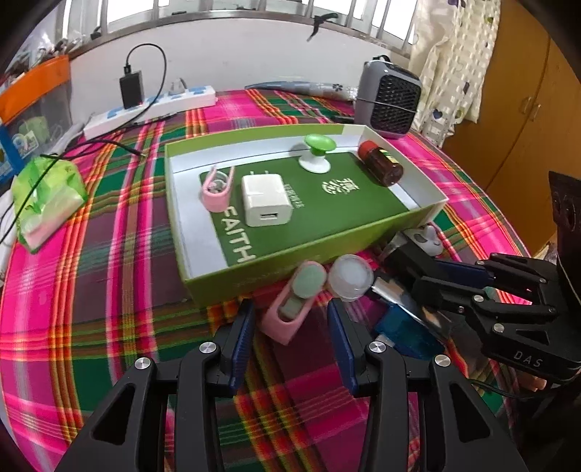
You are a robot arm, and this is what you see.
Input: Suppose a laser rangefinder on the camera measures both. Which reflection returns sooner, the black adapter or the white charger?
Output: the white charger
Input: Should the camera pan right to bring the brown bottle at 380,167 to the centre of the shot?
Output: yes
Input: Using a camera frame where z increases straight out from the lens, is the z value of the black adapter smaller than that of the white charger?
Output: no
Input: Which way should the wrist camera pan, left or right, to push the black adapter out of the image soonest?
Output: right
